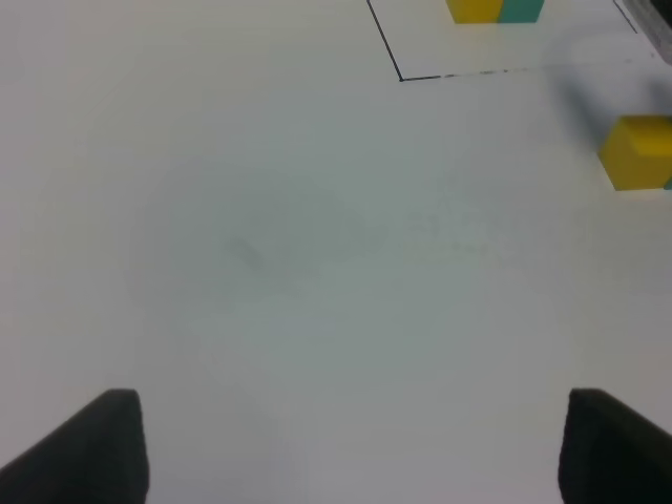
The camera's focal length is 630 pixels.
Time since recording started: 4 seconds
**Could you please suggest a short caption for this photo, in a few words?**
Yellow and teal blocks on a pale tabletop

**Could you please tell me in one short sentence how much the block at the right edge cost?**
I can't tell from the photo how much that block cost.

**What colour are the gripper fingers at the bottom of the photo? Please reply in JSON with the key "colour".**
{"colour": "black"}

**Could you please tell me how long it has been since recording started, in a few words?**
4 seconds

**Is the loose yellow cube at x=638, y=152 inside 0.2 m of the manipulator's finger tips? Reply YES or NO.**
NO

